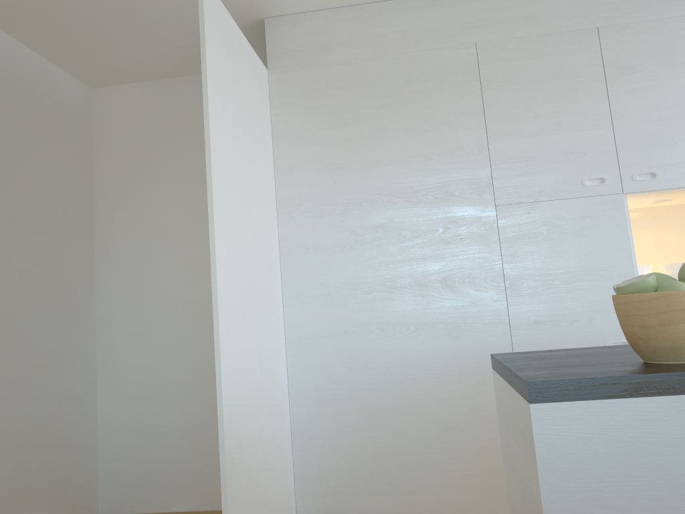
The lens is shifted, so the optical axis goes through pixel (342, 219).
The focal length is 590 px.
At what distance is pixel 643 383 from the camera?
106 centimetres

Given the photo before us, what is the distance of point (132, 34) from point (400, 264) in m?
1.94

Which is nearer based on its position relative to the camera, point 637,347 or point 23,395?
point 637,347

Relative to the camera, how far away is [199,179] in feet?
12.4

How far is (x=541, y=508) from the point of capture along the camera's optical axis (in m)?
1.06

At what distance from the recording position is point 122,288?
3755mm

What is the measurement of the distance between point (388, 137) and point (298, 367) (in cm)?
125

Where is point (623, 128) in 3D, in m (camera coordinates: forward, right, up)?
(2.88, 1.37, 0.44)

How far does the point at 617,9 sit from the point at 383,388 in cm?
222

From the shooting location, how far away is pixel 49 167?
343 centimetres

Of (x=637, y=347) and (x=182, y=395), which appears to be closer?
(x=637, y=347)

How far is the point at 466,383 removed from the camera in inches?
111

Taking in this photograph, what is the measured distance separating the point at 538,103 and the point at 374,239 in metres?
1.07

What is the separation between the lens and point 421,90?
3048 millimetres

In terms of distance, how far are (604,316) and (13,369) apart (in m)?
2.90

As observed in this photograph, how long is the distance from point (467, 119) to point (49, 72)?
8.06ft

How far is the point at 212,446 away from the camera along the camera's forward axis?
3542 millimetres

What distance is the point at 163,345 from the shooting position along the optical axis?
3668mm

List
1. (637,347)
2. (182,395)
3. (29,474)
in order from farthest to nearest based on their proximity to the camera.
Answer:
1. (182,395)
2. (29,474)
3. (637,347)

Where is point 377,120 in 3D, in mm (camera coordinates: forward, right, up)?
(3056, 181, 510)

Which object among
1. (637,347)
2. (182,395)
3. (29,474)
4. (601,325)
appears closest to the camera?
(637,347)

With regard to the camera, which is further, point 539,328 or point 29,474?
point 29,474

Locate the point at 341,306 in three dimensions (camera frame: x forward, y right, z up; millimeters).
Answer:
(2948, -5, -434)
